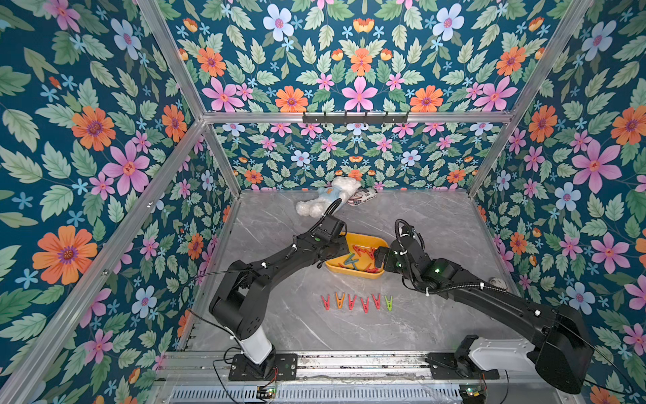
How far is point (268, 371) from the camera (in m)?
0.678
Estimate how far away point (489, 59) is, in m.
0.810
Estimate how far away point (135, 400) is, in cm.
66.8
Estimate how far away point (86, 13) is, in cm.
55.3
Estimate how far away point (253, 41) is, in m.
0.765
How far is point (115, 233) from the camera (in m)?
0.598
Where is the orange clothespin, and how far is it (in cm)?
(339, 301), 87.2 cm
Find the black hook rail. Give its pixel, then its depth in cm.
(325, 120), 95.0 cm
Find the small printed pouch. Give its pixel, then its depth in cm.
(363, 194), 116.4 cm
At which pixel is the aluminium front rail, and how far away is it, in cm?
(187, 367), 76.5 cm
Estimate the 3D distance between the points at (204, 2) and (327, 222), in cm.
71.2
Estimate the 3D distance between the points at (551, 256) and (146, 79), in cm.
136.5
